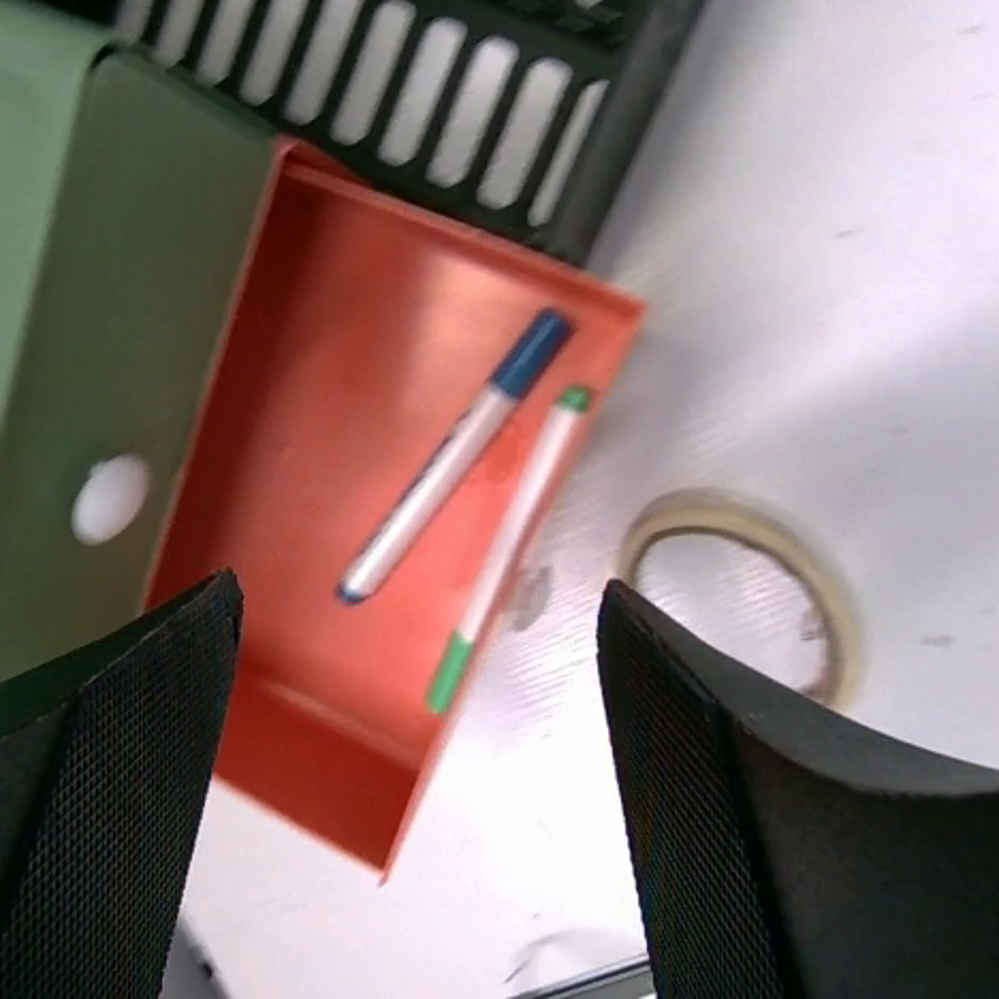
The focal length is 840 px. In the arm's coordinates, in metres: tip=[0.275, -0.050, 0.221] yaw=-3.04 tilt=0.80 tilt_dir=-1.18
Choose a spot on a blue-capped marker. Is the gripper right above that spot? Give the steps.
Blue-capped marker: at (538, 346)
Spot straight below the gripper: (545, 501)
Error right in the picture ≈ -0.003 m
Error up in the picture ≈ 0.049 m
Picture right, in the arm's axes = (cos(yaw), sin(yaw)) = (cos(-3.04), sin(-3.04)) = (-0.995, -0.101)
Picture up, in the arm's axes = (-sin(yaw), cos(yaw)) = (0.101, -0.995)
Move = error right · picture right + error up · picture up = -0.003 · (-0.995, -0.101) + 0.049 · (0.101, -0.995) = (0.008, -0.048) m
Goal = tip + move = (0.275, -0.050) + (0.008, -0.048) = (0.283, -0.098) m
Distance to move = √(0.008² + (-0.048)²) = 0.049 m
Lined up (within 0.02 m)? 0.049 ≥ 0.02, so no
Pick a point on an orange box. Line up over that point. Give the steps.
Orange box: at (381, 306)
Spot straight below the gripper: (545, 501)
Error right in the picture ≈ -0.059 m
Error up in the picture ≈ 0.063 m
Picture right, in the arm's axes = (cos(yaw), sin(yaw)) = (cos(-3.04), sin(-3.04)) = (-0.995, -0.101)
Picture up, in the arm's axes = (-sin(yaw), cos(yaw)) = (0.101, -0.995)
Move = error right · picture right + error up · picture up = -0.059 · (-0.995, -0.101) + 0.063 · (0.101, -0.995) = (0.065, -0.057) m
Goal = tip + move = (0.275, -0.050) + (0.065, -0.057) = (0.340, -0.107) m
Distance to move = √(0.065² + (-0.057)²) = 0.086 m
Already lined up (within 0.02 m)? 0.086 ≥ 0.02, so no
